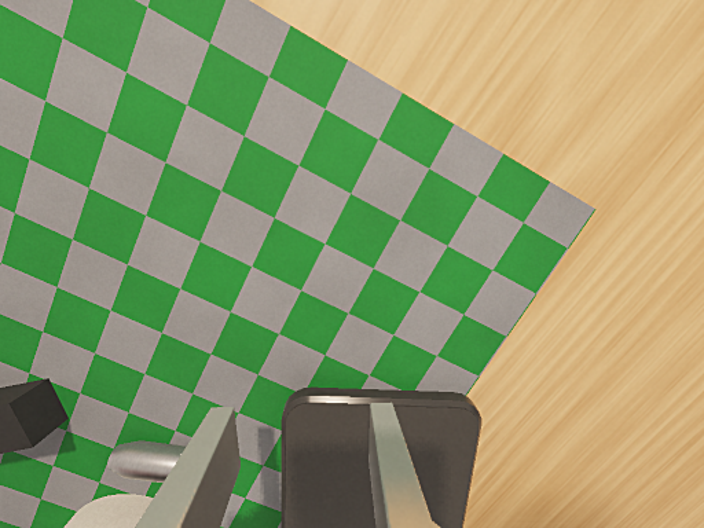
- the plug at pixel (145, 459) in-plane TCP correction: 6.2 centimeters left / 2.9 centimeters down
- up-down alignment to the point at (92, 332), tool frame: 1.7 centimeters up
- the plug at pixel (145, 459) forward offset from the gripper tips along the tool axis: 2.1 centimeters
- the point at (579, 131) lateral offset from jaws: 9.0 centimeters right
